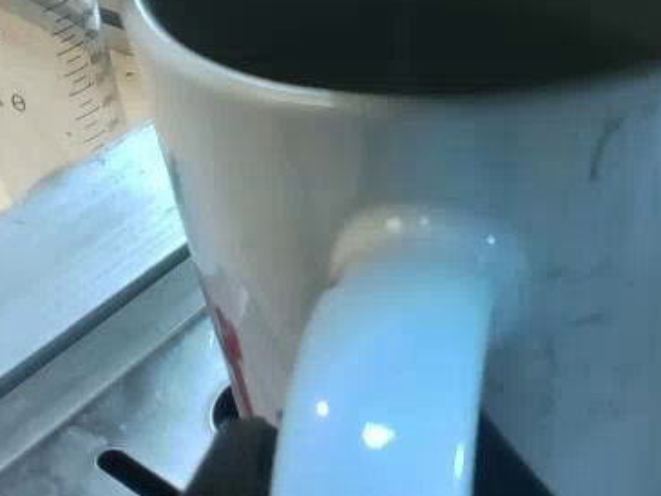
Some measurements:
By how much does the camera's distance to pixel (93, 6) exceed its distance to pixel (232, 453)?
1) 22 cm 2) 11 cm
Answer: 1
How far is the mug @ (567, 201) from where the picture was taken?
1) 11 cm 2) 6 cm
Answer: 1
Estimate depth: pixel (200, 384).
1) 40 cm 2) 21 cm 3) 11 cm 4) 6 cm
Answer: 2
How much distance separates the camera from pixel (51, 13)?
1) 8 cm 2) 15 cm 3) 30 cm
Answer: 3
